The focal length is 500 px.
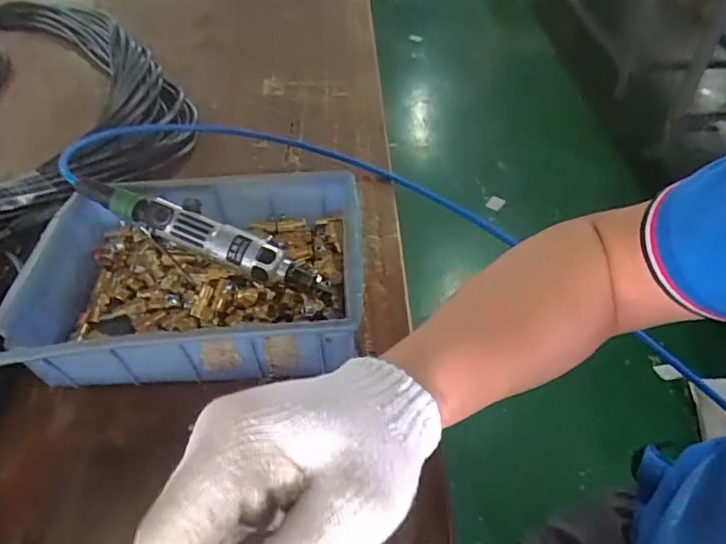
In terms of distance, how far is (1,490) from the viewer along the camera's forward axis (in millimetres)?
371

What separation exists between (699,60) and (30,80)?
1.967 meters

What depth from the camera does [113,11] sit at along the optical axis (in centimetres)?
140.0

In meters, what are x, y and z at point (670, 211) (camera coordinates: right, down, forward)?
(0.189, -0.037, 0.315)

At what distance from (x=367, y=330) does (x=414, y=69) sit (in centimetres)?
217.7

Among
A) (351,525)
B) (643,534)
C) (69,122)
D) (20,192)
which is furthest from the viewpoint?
(69,122)

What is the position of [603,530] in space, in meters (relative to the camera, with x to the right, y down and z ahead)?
(0.226, 0.243, 0.481)

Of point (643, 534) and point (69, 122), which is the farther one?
point (69, 122)

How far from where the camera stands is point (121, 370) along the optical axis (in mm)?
423

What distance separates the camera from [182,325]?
462 mm

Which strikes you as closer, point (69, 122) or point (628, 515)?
point (628, 515)

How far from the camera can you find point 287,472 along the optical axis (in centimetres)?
18.3

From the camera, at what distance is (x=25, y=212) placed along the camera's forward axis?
574 mm

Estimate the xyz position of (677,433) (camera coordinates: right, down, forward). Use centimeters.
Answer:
(73.5, 38.0, 120.1)

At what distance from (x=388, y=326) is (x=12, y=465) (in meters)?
0.332

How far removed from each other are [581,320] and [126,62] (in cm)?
88.6

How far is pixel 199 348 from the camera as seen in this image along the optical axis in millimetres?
399

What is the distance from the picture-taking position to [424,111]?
220.1cm

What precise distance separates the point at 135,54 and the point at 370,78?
46.0 cm

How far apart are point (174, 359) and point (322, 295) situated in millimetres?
139

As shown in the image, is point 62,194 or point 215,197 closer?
point 215,197

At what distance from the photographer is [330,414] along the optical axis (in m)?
0.194

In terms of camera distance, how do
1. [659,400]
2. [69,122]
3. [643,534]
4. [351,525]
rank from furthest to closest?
1. [659,400]
2. [69,122]
3. [643,534]
4. [351,525]
